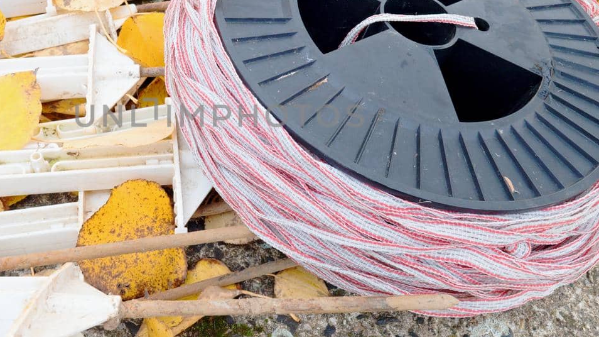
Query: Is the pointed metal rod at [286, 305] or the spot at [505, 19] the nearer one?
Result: The pointed metal rod at [286, 305] is closest.
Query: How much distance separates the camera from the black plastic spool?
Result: 13.2 inches, roughly.
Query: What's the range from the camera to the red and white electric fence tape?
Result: About 12.3 inches from the camera.
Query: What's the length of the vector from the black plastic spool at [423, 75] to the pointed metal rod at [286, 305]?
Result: About 5.0 inches.
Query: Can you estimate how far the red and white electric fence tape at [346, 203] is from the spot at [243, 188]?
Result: It comes to 2.0 inches.
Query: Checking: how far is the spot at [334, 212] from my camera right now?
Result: 12.3 inches, roughly.
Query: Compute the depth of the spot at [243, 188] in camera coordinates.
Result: 13.3 inches, roughly.
